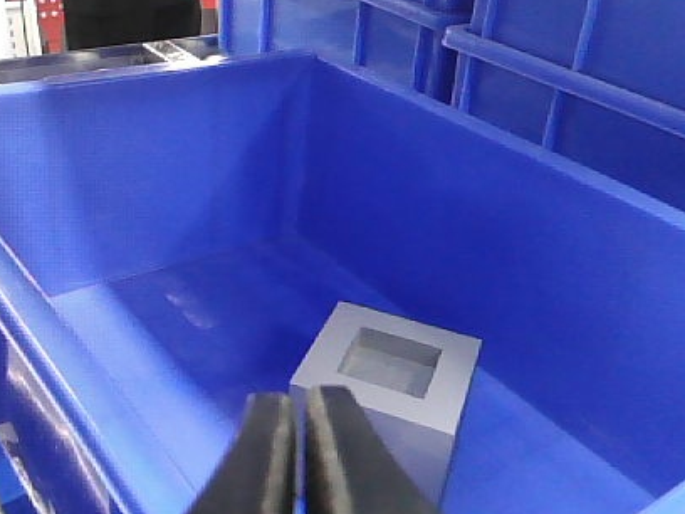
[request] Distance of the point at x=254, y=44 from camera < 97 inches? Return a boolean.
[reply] true
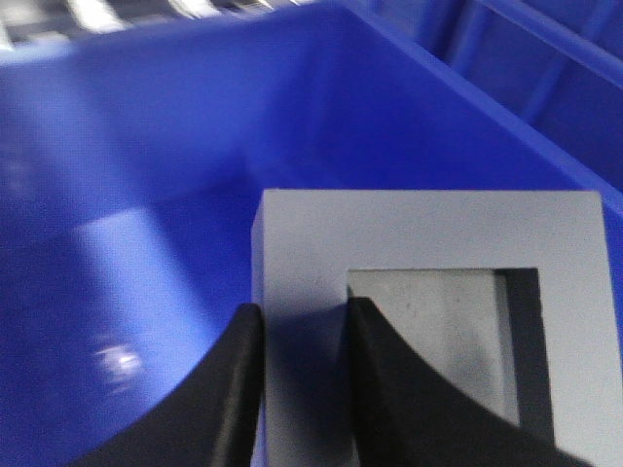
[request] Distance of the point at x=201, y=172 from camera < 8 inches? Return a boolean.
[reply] false
